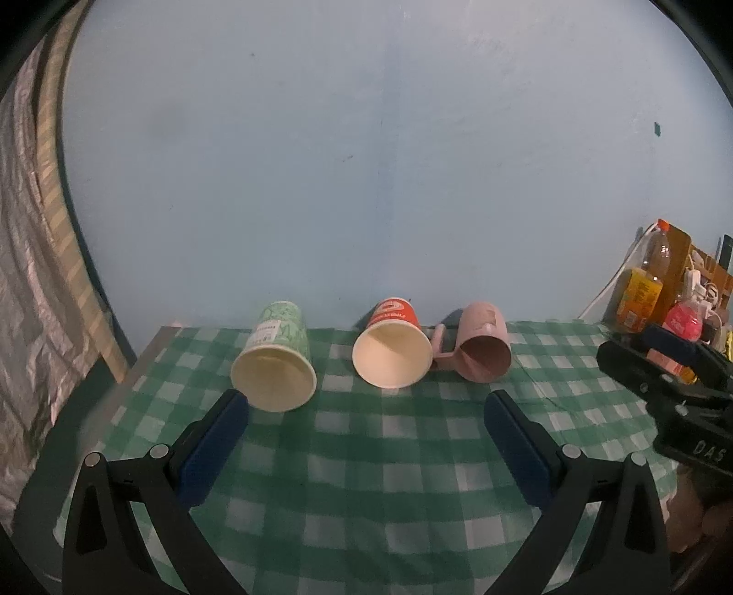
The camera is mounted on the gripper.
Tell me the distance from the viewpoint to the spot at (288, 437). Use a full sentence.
The depth of the spot at (288, 437) is 26.9 cm.
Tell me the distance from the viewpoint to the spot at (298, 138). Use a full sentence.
The depth of the spot at (298, 138) is 30.1 cm.
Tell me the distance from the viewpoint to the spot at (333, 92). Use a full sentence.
The depth of the spot at (333, 92) is 26.8 cm.
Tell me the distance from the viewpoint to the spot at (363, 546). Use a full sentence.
The depth of the spot at (363, 546) is 17.4 cm.
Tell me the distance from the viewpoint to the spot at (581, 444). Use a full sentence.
The depth of the spot at (581, 444) is 24.9 cm.
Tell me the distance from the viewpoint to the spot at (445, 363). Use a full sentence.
The depth of the spot at (445, 363) is 36.1 cm.
